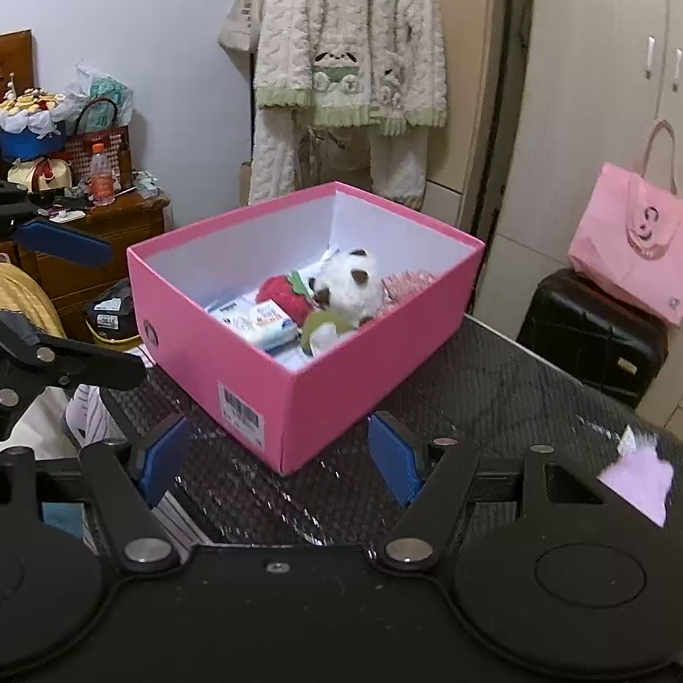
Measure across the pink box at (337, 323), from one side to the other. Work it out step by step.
Actual size ≈ 23.3 cm
Edges: (233, 210), (396, 387)
Size in pixels = √((396 - 233)² + (387 - 210)²) = 241 px
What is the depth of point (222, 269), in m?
0.45
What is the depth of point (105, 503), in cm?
6.8
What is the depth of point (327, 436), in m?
0.33
